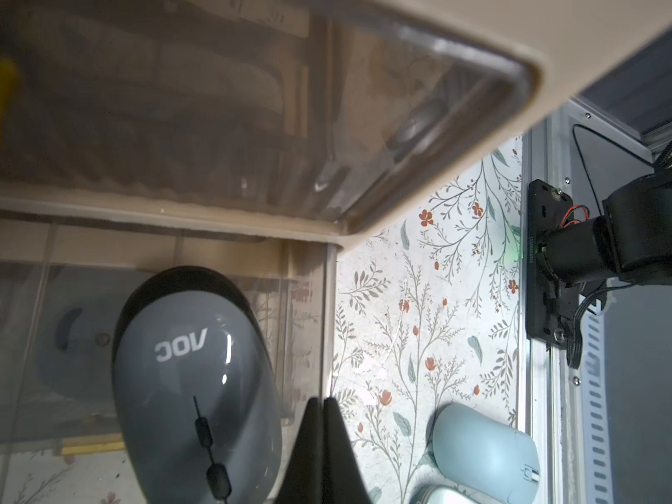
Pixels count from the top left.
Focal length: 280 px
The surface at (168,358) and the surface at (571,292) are 42.1 centimetres apart.
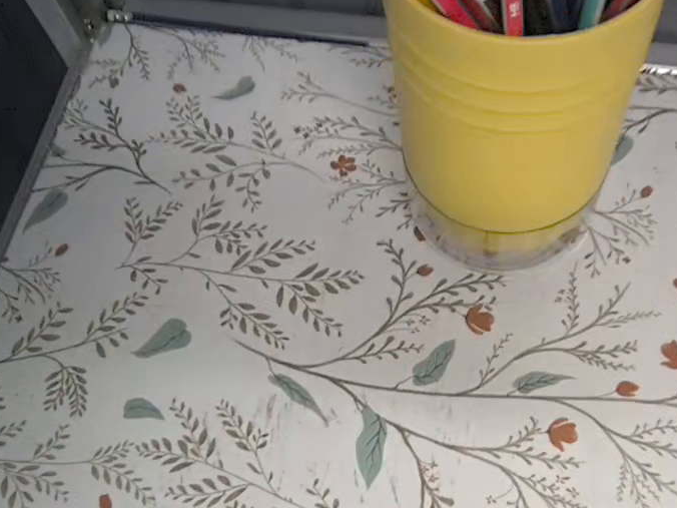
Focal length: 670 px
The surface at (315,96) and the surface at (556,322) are 20.7 centimetres apart.
